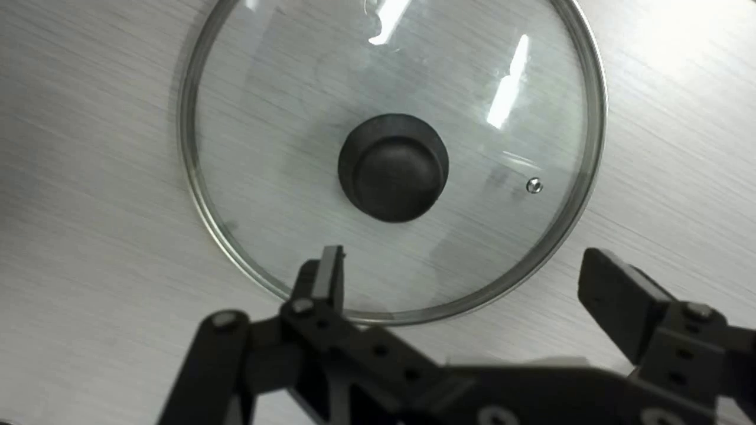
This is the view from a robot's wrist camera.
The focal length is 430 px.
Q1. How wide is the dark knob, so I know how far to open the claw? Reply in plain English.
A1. It measures about 0.059m.

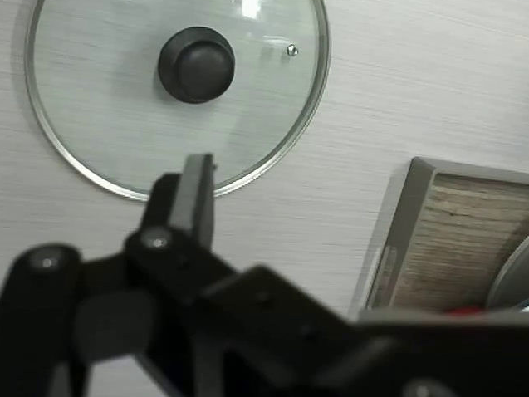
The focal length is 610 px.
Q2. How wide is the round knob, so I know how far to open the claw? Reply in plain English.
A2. It measures about 0.058m.

